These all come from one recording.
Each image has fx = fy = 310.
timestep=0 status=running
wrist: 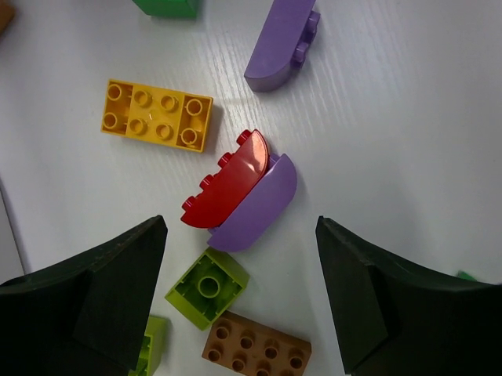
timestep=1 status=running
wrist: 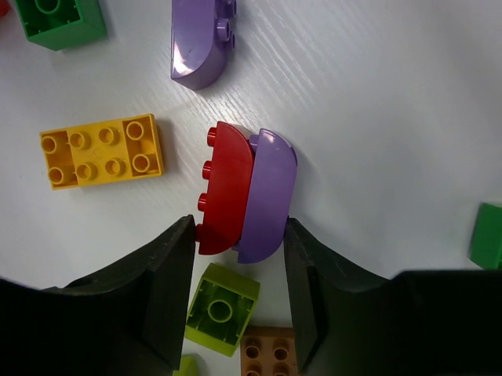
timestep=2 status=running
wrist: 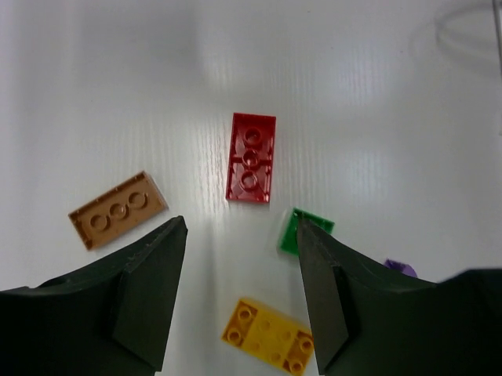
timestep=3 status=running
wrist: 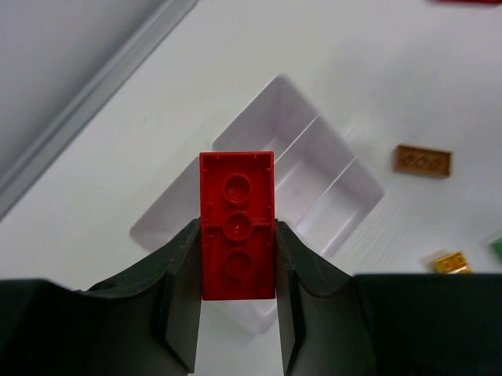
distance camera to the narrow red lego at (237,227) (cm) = 13.3
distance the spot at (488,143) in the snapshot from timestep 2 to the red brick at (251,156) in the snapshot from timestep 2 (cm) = 19.9
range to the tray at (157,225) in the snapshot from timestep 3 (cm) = 28.7
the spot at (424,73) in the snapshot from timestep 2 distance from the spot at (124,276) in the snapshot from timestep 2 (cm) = 27.7
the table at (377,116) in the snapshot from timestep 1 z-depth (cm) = 15.7
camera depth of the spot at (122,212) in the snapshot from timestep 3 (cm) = 38.9
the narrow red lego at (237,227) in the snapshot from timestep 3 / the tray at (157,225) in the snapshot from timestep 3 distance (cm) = 17.6
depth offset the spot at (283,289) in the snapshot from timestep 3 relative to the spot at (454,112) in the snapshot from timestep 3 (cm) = -28.5
